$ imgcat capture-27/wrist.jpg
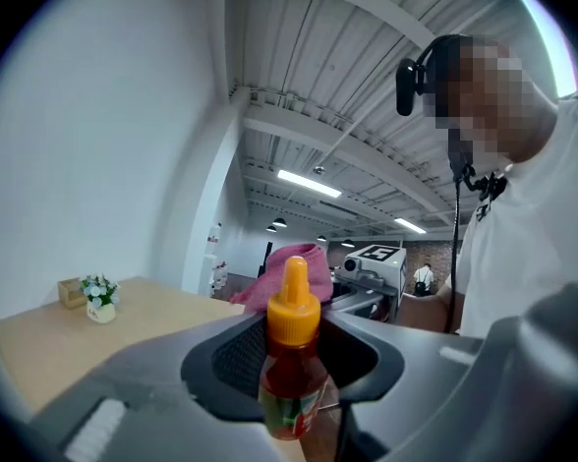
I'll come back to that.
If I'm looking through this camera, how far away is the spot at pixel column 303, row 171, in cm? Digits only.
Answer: 302
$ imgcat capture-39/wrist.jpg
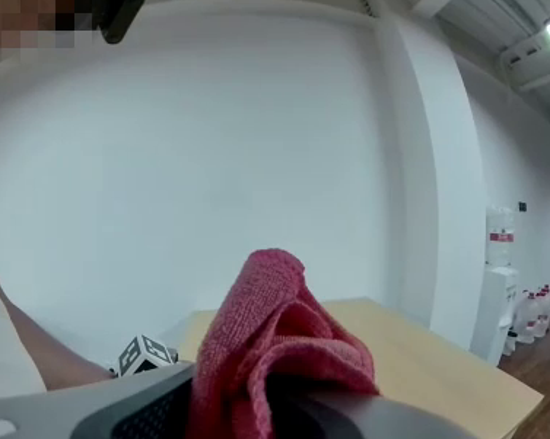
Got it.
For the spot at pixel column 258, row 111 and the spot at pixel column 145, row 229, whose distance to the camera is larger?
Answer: spot at pixel column 258, row 111
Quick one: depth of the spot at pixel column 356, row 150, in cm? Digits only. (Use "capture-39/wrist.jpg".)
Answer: 125
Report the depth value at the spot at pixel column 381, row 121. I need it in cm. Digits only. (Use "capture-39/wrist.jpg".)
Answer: 129
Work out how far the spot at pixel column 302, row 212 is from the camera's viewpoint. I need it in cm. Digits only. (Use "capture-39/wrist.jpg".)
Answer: 117
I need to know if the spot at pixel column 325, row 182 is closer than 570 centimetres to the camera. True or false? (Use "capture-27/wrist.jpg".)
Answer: true
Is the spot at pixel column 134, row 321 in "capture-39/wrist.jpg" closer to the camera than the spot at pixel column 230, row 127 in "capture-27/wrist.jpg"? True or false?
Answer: true
